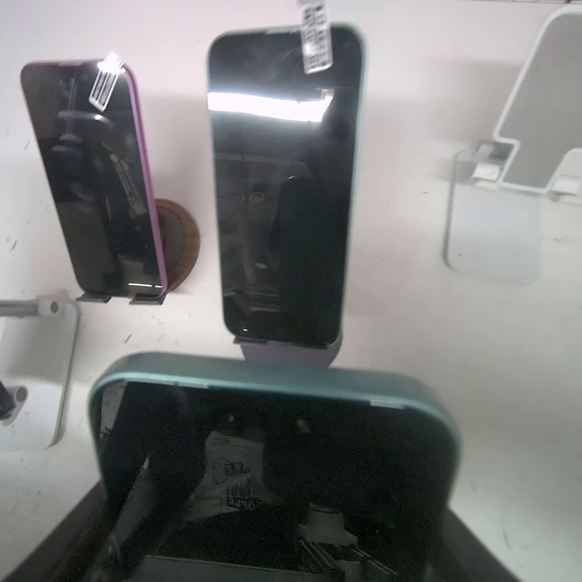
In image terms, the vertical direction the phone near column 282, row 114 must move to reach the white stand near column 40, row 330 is down.
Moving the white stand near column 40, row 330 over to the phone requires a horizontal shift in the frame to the right.
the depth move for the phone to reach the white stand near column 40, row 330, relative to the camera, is farther
